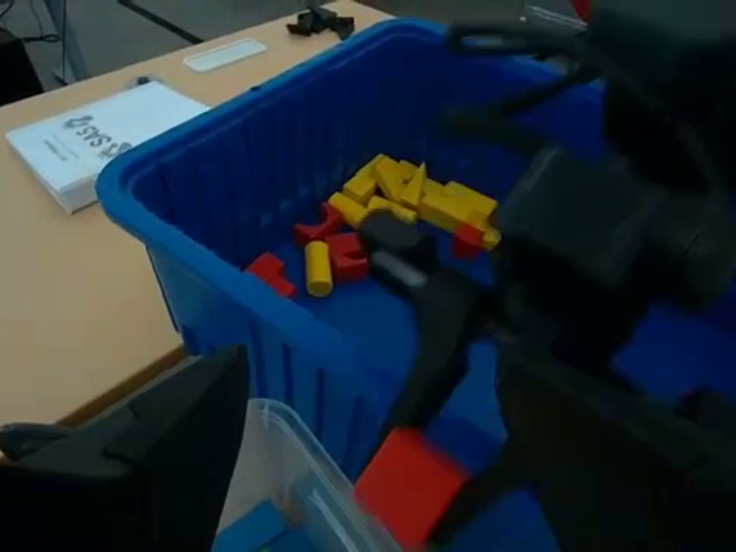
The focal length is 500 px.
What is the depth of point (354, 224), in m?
0.61
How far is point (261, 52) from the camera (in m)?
1.09
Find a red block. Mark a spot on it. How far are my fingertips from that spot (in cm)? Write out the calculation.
Where the fingertips would meet: at (379, 367), depth ≈ 11.0 cm
Red block: at (410, 479), depth ≈ 19.0 cm
Forward = object depth - fingertip depth = 19.0 - 11.0 = 8.0 cm
Right of the fingertips ≈ 1.9 cm
Down from the fingertips ≈ 5.7 cm
Distance = √(forward² + right² + down²) = √(8.0² + 1.9² + 5.7²) = 10.0 cm
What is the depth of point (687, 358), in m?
0.51
